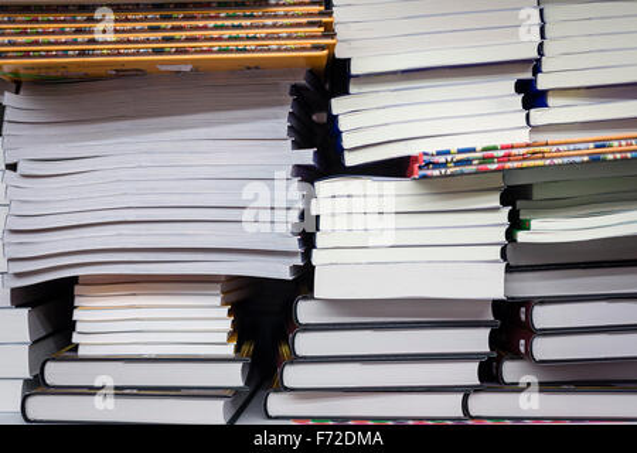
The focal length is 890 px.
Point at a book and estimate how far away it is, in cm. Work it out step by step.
Position in the image: (133, 408)
Endpoints: (23, 408), (241, 405)
Size in the image = sqrt((241 - 23)^2 + (408 - 405)^2) = 218 px
Actual size ≈ 22.9 cm
Distance = focal length * actual size / size in the image = 890 * 22.9 / 218 = 93.5 cm
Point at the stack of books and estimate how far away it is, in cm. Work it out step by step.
Position in the image: (397, 300)
Endpoints: (334, 416), (465, 179)
Size in the image = sqrt((465 - 334)^2 + (416 - 179)^2) = 271 px
Actual size ≈ 28.3 cm
Distance = focal length * actual size / size in the image = 890 * 28.3 / 271 = 92.9 cm
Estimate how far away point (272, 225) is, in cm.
93.0
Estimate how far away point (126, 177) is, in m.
0.94
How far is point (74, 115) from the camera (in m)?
0.96
